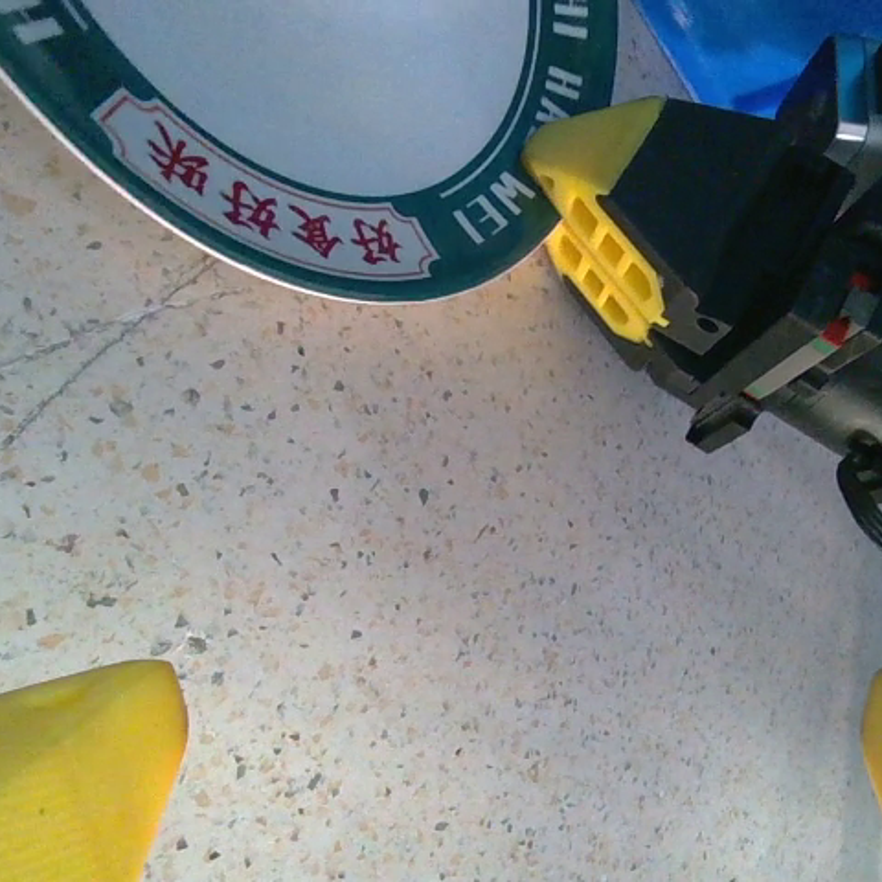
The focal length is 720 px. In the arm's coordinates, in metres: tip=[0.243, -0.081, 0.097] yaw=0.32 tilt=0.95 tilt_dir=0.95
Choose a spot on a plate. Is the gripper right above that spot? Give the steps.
Plate: pixel (324, 142)
Spot straight below the gripper: (216, 607)
Gap right in the picture ≈ 0.020 m
Gap up in the picture ≈ 0.105 m
Picture right, in the arm's axes = (cos(yaw), sin(yaw)) = (cos(0.32), sin(0.32)) = (0.949, 0.315)
Picture up, in the arm's axes = (-sin(yaw), cos(yaw)) = (-0.315, 0.949)
Move = gap right * picture right + gap up * picture up = 0.020 * (0.949, 0.315) + 0.105 * (-0.315, 0.949) = (-0.014, 0.106) m
New position = tip + move = (0.243, -0.081) + (-0.014, 0.106) = (0.229, 0.025) m
Distance to move = sqrt((-0.014)^2 + 0.106^2) = 0.107 m
Lined up (within 0.02 m)? 0.107 >= 0.02, so no
